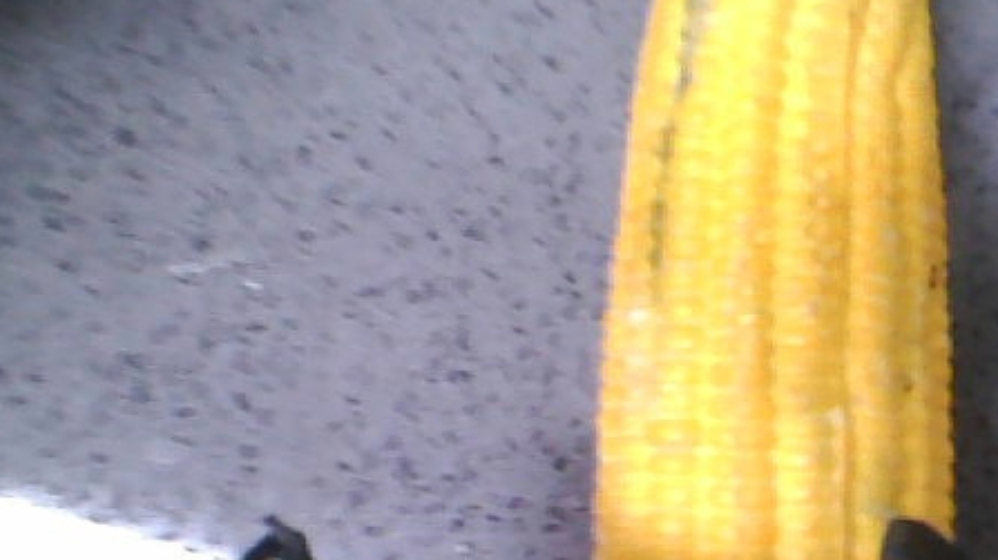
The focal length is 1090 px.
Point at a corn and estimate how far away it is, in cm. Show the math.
Pixel: (775, 375)
Endpoints: (605, 336), (946, 355)
Apparent size = sqrt((946 - 605)^2 + (355 - 336)^2) = 342 px
True size ≈ 4.8 cm
Depth = focal length * true size / apparent size = 1090 * 4.8 / 342 = 15.3 cm
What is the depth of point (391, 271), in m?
0.200
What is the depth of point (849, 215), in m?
0.147
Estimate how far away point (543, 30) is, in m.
0.205
